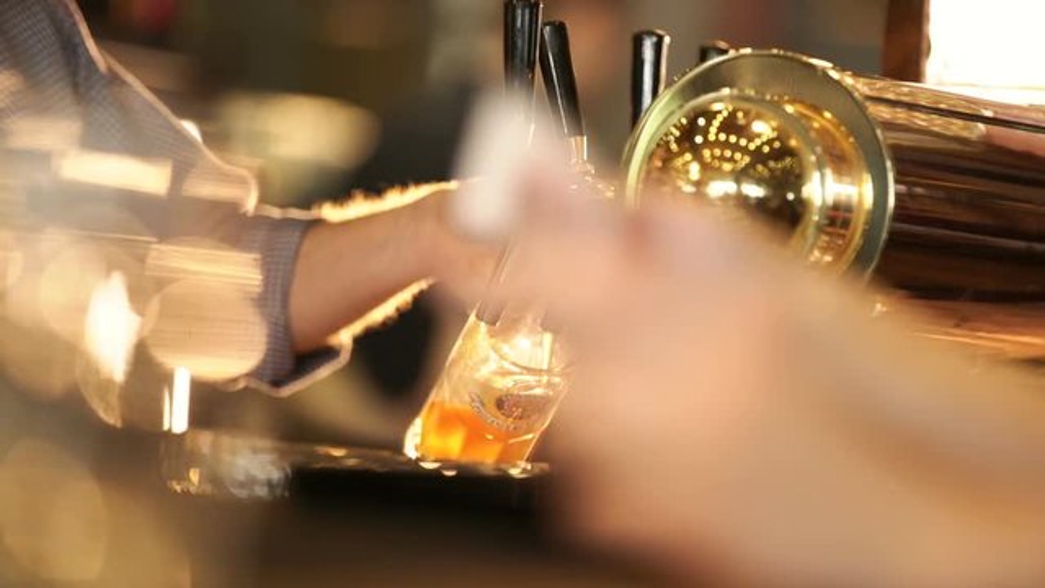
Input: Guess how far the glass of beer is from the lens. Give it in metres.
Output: 1.47 metres
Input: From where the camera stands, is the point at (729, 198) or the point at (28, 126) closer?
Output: the point at (729, 198)
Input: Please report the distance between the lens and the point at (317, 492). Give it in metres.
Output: 0.99 metres
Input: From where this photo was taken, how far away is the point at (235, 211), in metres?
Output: 1.93 metres
